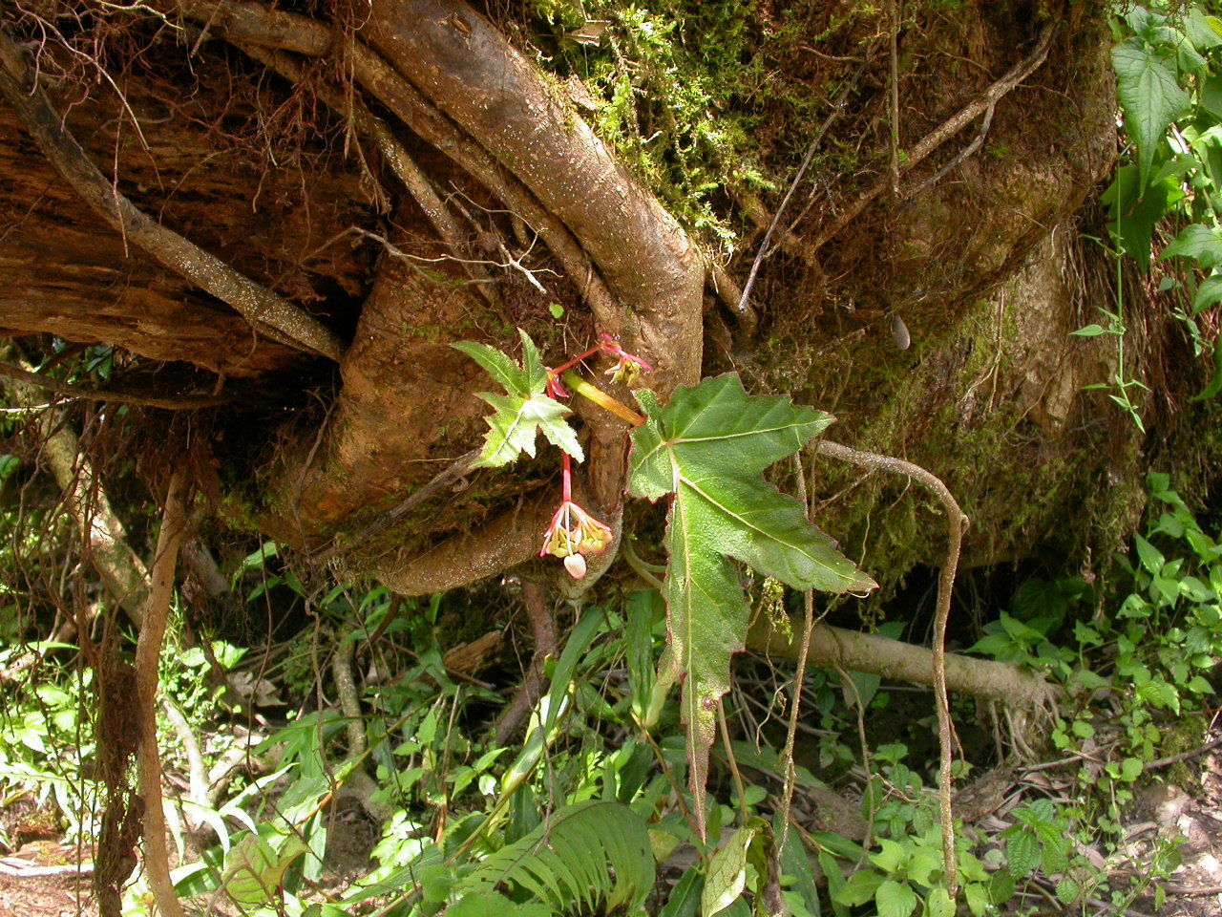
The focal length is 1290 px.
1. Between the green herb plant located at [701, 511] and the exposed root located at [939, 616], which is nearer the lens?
It looks like the green herb plant is nearer.
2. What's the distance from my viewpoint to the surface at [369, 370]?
898 mm, roughly.
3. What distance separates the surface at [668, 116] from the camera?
It's about 877 mm away.
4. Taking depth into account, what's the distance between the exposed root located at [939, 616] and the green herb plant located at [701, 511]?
approx 286 mm
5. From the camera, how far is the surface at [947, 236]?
992 mm from the camera.
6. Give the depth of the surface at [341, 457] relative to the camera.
I'd say 955 mm.
